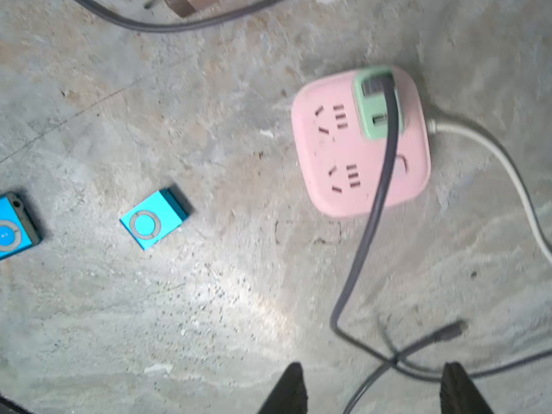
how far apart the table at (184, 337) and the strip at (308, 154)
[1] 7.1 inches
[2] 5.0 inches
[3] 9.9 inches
[1]
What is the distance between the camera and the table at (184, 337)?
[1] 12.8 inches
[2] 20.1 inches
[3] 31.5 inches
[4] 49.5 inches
[1]
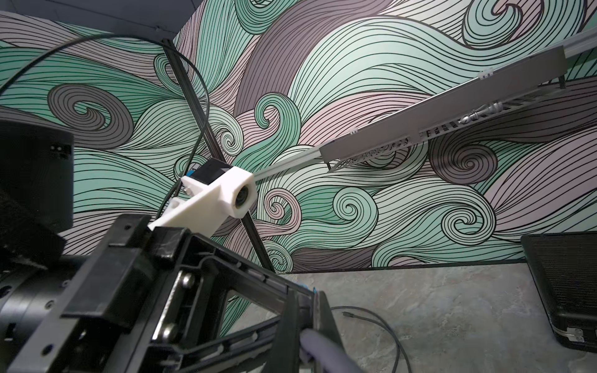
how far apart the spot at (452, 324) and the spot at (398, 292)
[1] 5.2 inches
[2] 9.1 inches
[1]
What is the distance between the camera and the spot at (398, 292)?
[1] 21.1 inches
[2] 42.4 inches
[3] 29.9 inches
[1]
